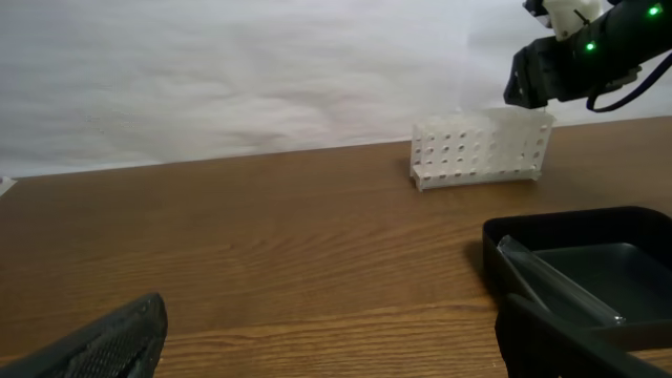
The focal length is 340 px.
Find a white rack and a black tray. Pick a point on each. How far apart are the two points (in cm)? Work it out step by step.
White rack: at (484, 146), depth ≈ 46.3 cm
Black tray: at (605, 246), depth ≈ 36.1 cm
Gap in the image plane ≈ 14.6 cm
Depth gap = 46.3 - 36.1 = 10.2 cm
Straight-line distance = √(gap in the image plane² + depth gap²) = √(14.6² + 10.2²) = 17.8 cm
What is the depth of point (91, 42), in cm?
51.7
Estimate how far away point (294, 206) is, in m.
0.474
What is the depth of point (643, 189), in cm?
45.2
